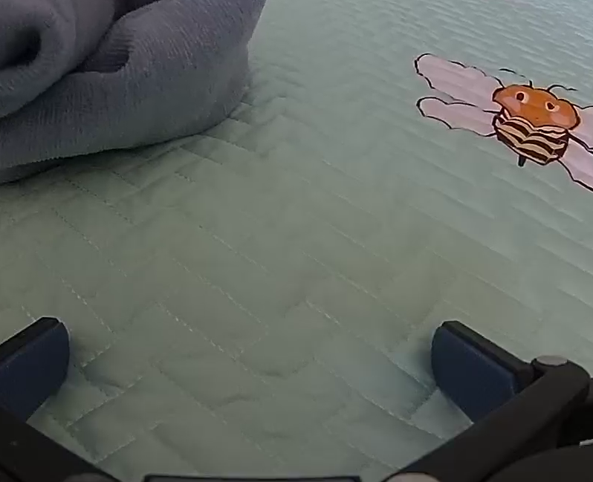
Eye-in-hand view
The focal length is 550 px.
Q1. Which is the more faraway one, the surface at 482,235 or the surface at 406,107?
A1. surface at 406,107

Q2. Depth to the surface at 400,68, please. I need it in m.
A2. 0.270

Q3. Camera distance of the surface at 225,393, in m?
A3. 0.125

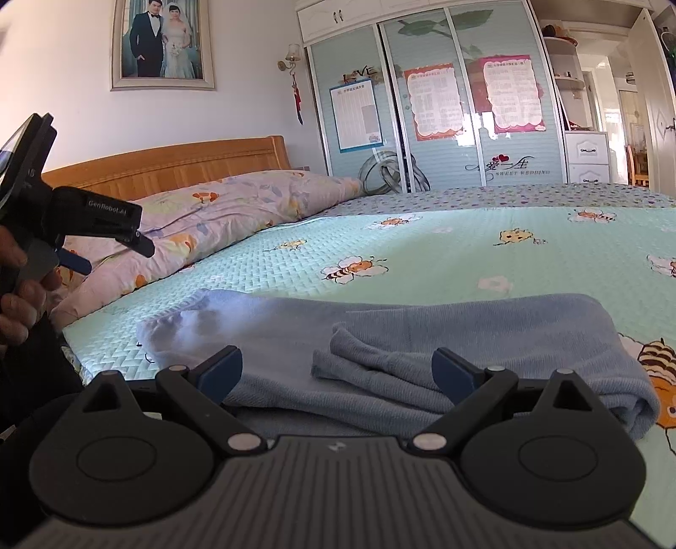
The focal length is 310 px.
Q4. Which is the more faraway one, the surface at 391,55 or the surface at 166,210?
A4. surface at 391,55

Q5. Depth to the surface at 518,173, please. I need it in m.
A5. 2.104

Q6. Camera distance of the surface at 274,118, in m?
A6. 2.217

